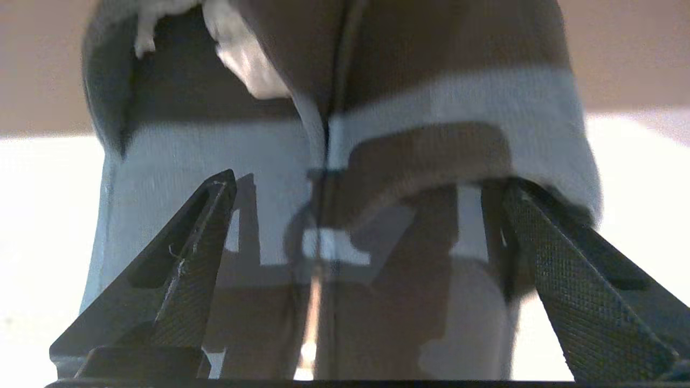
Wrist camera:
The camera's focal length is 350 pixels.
point 268,89 depth (from camera): 5.0 inches
estimated depth of point 609,128: 7.4 inches
more distant of point 627,164 / point 183,156: point 627,164
point 33,97 depth (from camera): 5.7 inches
